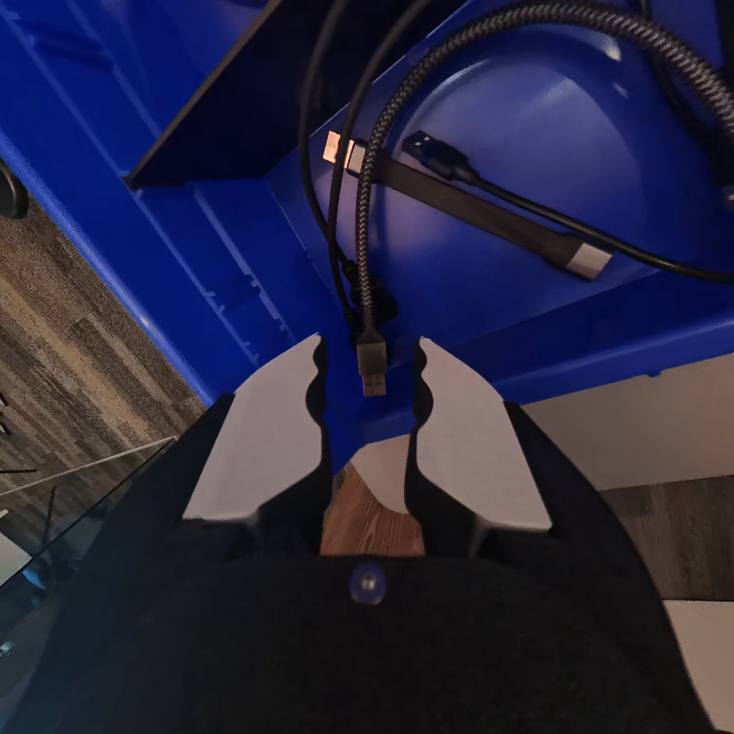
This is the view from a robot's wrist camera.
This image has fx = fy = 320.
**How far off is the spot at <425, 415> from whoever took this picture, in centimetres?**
9.8 centimetres

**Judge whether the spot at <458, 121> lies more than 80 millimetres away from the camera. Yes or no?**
yes

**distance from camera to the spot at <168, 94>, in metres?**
0.134 metres

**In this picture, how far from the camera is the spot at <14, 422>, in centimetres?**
205.6 centimetres

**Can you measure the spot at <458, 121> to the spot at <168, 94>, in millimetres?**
123 millimetres

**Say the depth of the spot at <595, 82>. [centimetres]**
12.0 centimetres

